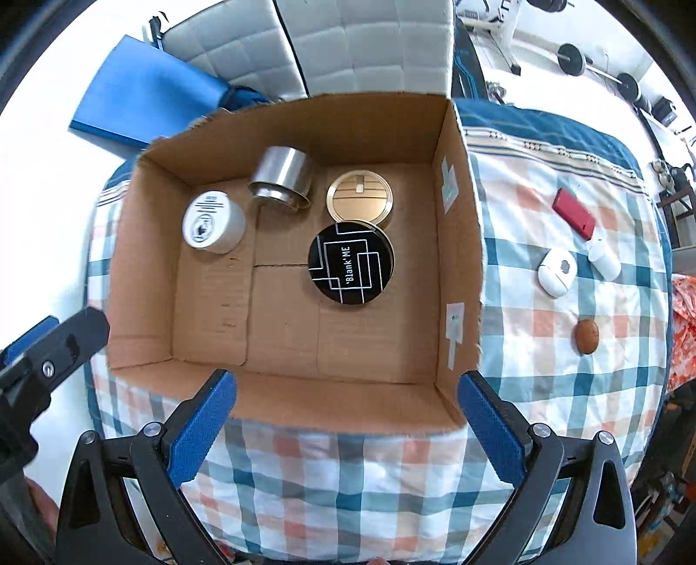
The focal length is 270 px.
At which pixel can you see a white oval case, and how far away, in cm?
(556, 273), 22.1 cm

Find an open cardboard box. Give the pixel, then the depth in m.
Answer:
(460, 278), 0.188 m

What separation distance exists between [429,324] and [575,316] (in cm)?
18.7

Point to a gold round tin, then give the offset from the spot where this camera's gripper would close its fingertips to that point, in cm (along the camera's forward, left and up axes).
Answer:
(359, 200), offset (11.4, -1.3, 12.7)

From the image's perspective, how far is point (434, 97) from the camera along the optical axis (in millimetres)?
167

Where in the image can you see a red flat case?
[573, 213]

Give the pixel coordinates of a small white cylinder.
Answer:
(603, 259)

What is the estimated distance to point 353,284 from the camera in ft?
0.77

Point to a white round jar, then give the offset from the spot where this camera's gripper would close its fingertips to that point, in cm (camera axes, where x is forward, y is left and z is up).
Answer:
(212, 221), offset (12.8, 14.4, 11.6)

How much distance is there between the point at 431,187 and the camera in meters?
0.26

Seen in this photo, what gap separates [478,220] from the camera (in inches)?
5.98

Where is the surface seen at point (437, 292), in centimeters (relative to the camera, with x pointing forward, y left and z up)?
(25.5, -9.1, 0.3)

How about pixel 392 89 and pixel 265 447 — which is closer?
pixel 265 447

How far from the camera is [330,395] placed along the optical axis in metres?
0.22

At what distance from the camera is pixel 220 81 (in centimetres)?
55.7

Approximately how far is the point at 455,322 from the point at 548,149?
276 millimetres

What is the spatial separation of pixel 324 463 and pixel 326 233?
24.3 centimetres

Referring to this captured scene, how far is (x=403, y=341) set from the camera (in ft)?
0.84

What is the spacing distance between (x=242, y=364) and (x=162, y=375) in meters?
0.09

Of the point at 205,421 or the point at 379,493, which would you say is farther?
the point at 379,493

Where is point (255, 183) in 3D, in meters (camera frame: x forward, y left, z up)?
(0.233, 0.087, 0.108)

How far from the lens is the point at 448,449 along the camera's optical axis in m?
0.24

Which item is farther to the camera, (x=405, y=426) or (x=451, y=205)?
(x=451, y=205)
